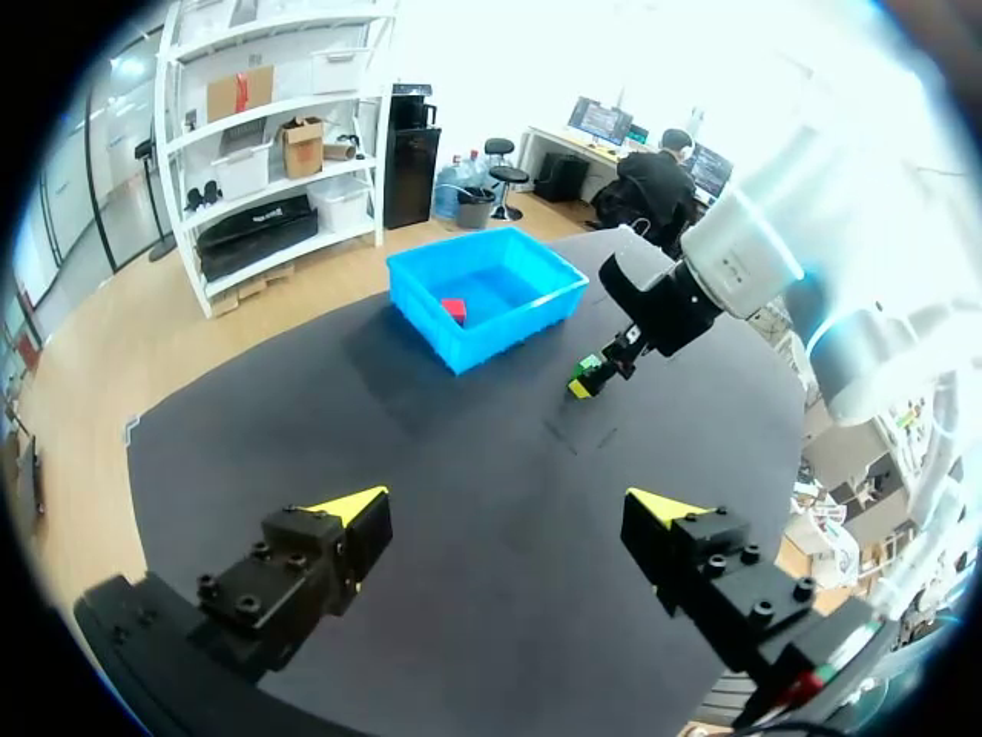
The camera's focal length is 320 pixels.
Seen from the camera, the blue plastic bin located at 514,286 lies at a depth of 494mm.
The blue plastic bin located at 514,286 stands 74mm high.
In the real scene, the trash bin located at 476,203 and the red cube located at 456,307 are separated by 1847mm, point to point.
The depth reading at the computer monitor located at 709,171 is 1806mm.
